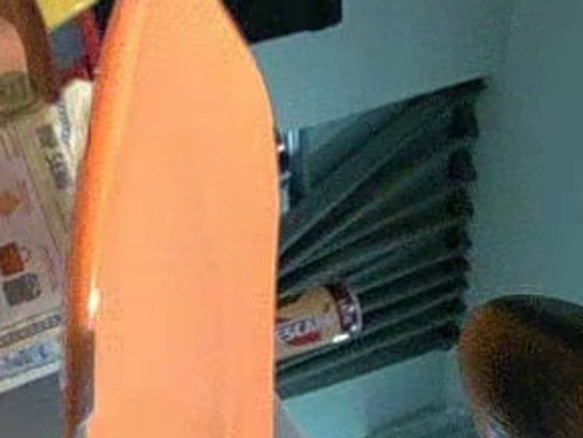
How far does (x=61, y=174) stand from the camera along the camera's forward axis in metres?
0.433

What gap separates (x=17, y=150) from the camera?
0.433 m

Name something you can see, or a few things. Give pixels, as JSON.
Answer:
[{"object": "orange plate", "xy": [168, 378]}]

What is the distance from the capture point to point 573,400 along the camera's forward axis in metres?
0.087

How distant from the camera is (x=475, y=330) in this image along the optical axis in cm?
10.6

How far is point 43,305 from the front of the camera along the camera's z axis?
1.343 feet
